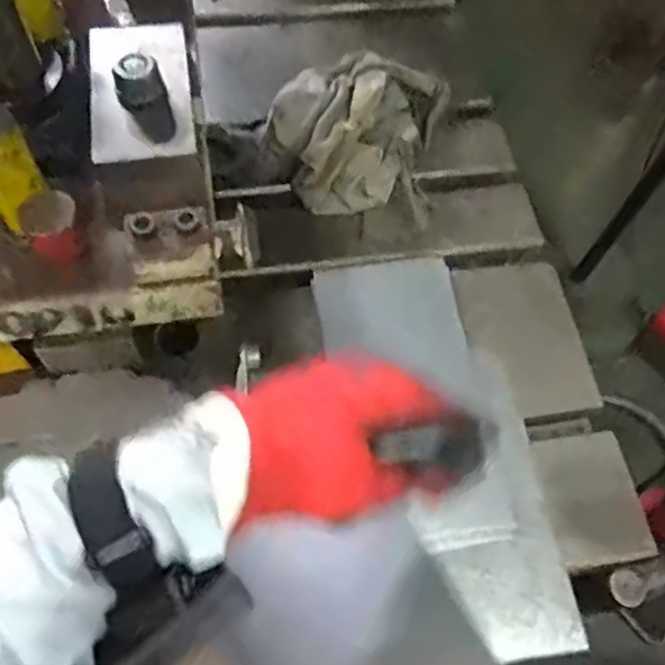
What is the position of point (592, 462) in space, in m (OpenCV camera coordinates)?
(0.228, 0.114, 0.584)

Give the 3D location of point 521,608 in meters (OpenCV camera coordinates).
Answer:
(0.146, 0.213, 0.514)

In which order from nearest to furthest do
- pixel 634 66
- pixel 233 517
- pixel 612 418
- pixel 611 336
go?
pixel 233 517 < pixel 612 418 < pixel 611 336 < pixel 634 66

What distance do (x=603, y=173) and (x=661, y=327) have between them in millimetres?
1502

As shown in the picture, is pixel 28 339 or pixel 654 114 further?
pixel 654 114

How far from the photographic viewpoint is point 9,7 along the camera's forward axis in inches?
18.43

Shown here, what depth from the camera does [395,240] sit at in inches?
27.64

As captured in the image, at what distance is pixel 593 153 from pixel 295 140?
190.9 cm

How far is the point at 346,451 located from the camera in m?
0.303

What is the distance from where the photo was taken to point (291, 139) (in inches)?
26.01

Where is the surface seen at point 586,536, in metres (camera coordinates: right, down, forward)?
(0.214, 0.171, 0.560)

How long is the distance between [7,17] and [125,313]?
22.4 centimetres

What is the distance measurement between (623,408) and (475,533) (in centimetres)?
135.3

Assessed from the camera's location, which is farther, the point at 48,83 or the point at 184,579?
the point at 48,83

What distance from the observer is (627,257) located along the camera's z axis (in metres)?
1.878

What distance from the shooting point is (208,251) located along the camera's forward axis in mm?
468

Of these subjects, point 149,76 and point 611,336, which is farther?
point 611,336

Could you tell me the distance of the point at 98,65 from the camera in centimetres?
55.3

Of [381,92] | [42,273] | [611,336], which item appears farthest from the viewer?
[611,336]

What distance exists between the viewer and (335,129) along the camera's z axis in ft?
2.119

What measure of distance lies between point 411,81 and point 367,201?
15.3cm

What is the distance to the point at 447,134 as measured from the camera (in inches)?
29.21

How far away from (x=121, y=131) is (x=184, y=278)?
0.466 feet
